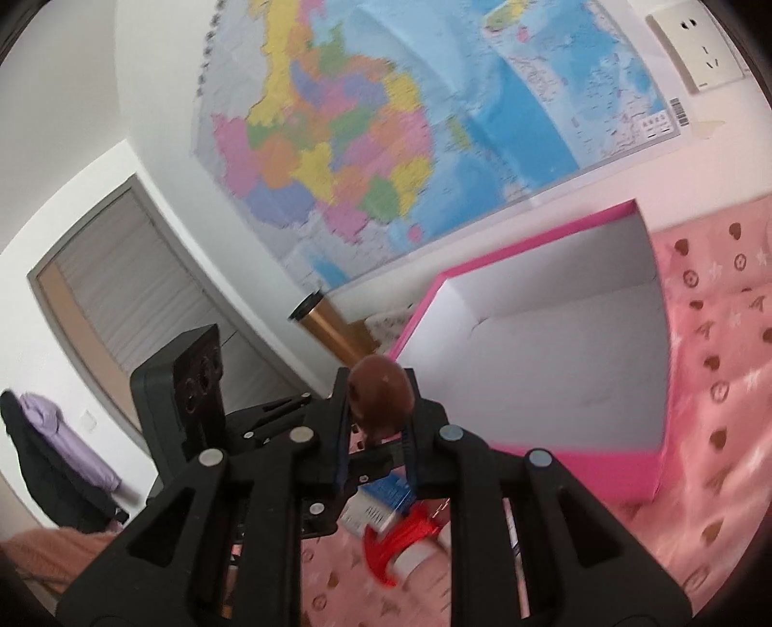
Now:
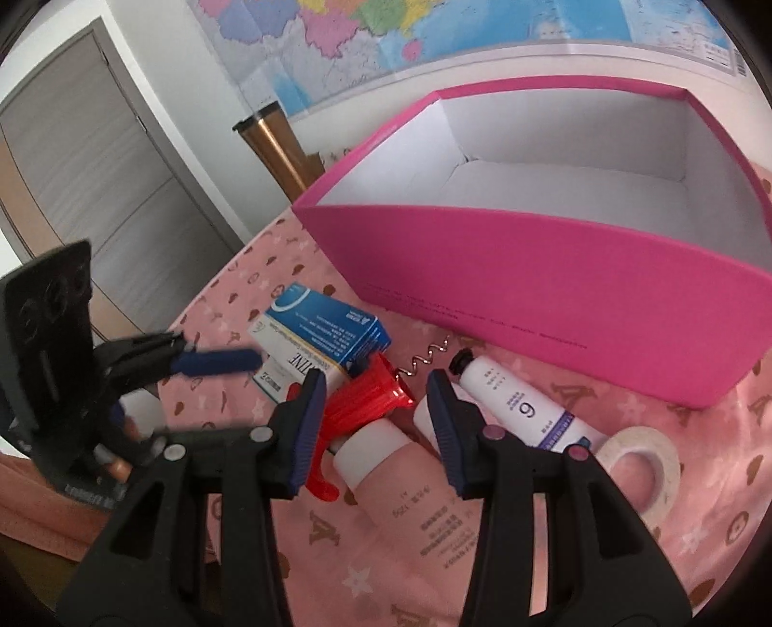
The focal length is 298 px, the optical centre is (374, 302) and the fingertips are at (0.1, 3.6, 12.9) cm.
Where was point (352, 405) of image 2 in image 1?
[403, 533]
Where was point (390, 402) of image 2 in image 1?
[425, 529]
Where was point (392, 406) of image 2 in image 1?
[426, 532]
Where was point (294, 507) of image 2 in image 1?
[371, 594]
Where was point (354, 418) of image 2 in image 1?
[405, 540]
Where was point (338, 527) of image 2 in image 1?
[399, 605]
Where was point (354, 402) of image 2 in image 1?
[404, 531]
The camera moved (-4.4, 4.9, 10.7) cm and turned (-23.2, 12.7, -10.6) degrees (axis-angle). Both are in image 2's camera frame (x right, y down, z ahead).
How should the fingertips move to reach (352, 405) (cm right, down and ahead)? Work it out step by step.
In image 1: (403, 533)
Lens distortion: large, but it has little effect on this depth
Without the rotation = (403, 533) rotated by (23.2, -12.7, 10.6) degrees = (311, 377)
Parallax in x = 311 − 352 = -41 px
Pixels from centre = 311 − 374 = -63 px
Depth = (focal length × move right − pixels from centre × move ahead) ÷ parallax = (298 × (-4.4) − (-63) × 10.7) ÷ (-41) = (-1311.2 − (-674.1)) ÷ (-41) = -637.1 ÷ (-41) = 15.5 cm
Right of the camera ≈ -1.2 cm
Down from the camera ≈ 5.6 cm
From the fingertips = (right, down, depth) − fingertips = (-1.2, 5.6, 15.5) − (0.1, 3.6, 12.9) = (-1.3, 2.0, 2.6) cm
If I closed now, would that point be between the fingertips? no
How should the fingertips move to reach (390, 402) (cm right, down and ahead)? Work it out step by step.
In image 1: (425, 529)
Lens distortion: large, but it has little effect on this depth
Without the rotation = (425, 529) rotated by (23.2, -12.7, 10.6) degrees = (330, 376)
Parallax in x = 330 − 390 = -60 px
Pixels from centre = 330 − 374 = -44 px
Depth = (focal length × move right − pixels from centre × move ahead) ÷ parallax = (298 × (-4.4) − (-44) × 10.7) ÷ (-60) = (-1311.2 − (-470.8)) ÷ (-60) = -840.4 ÷ (-60) = 14.0 cm
Right of the camera ≈ 0.8 cm
Down from the camera ≈ 4.9 cm
From the fingertips = (right, down, depth) − fingertips = (0.8, 4.9, 14.0) − (0.1, 3.6, 12.9) = (0.7, 1.3, 1.1) cm
If I closed now, would that point be between the fingertips? maybe
